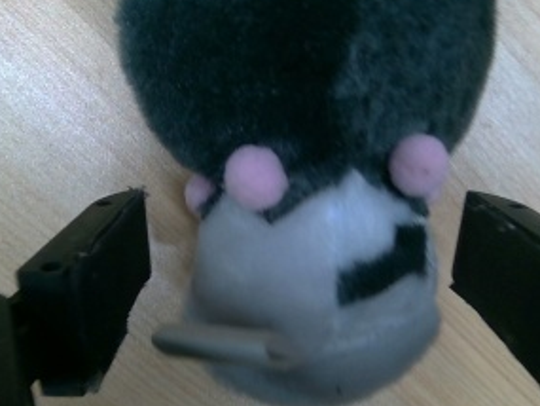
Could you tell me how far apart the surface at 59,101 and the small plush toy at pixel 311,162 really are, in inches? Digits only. 3.2
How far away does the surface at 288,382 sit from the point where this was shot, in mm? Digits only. 62
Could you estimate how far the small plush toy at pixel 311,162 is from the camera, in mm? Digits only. 59
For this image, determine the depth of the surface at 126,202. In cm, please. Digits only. 8.5
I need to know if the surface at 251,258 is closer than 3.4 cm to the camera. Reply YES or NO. NO
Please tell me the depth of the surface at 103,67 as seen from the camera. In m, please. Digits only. 0.106
